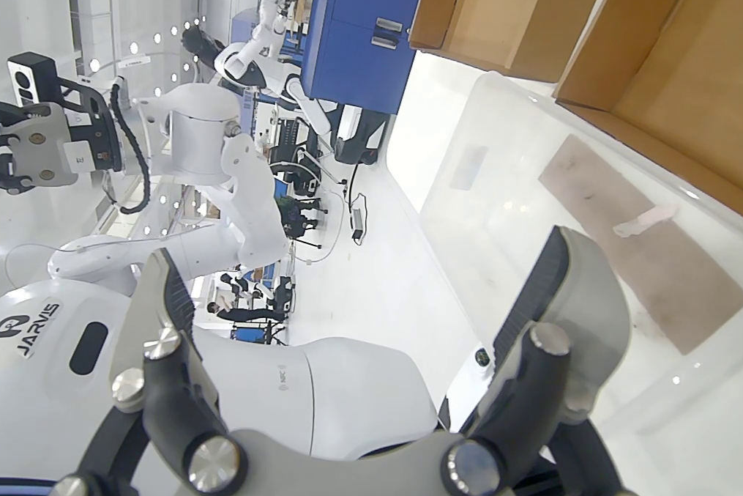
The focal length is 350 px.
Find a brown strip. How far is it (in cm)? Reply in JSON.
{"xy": [688, 294], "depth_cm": 25.1}
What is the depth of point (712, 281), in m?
0.237
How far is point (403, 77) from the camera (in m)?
1.463
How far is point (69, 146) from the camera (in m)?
0.309
